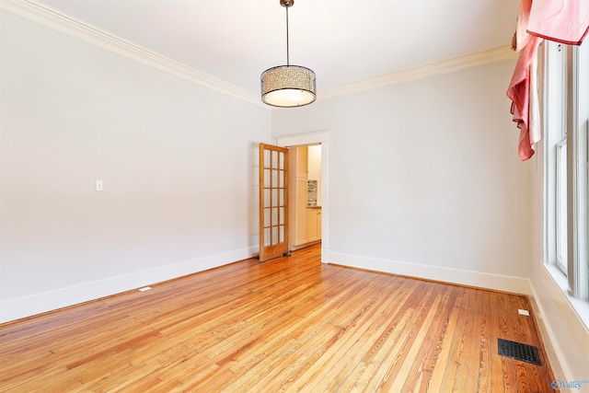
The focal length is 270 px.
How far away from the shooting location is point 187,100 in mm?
3807

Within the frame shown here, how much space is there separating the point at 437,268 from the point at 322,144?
2.49 metres

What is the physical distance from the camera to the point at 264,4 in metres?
2.44

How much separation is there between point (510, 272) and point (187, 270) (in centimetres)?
404

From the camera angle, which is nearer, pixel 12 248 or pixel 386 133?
pixel 12 248

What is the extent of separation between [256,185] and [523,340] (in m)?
3.99

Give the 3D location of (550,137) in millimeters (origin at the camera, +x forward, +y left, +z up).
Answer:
(2068, -1954, 449)

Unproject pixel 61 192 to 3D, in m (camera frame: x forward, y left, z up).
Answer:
(2.68, 2.31, 0.04)

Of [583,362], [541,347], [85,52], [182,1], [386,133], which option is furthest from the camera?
[386,133]

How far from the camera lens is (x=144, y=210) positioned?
131 inches

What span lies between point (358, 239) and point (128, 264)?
123 inches

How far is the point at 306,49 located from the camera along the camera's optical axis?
321cm

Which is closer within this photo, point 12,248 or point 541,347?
point 541,347

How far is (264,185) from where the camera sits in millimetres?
4906

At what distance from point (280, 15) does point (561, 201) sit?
9.23ft

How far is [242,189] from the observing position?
4.67 meters

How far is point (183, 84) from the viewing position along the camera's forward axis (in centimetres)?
375

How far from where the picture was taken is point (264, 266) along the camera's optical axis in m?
4.32

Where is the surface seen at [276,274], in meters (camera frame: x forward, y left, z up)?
(3.85, 0.25, -1.11)

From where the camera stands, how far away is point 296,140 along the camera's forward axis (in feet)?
15.8

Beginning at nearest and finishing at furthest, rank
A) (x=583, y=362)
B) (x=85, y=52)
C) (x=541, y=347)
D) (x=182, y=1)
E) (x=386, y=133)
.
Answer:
(x=583, y=362) → (x=541, y=347) → (x=182, y=1) → (x=85, y=52) → (x=386, y=133)

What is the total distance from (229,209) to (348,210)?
192cm

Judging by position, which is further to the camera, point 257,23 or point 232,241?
point 232,241
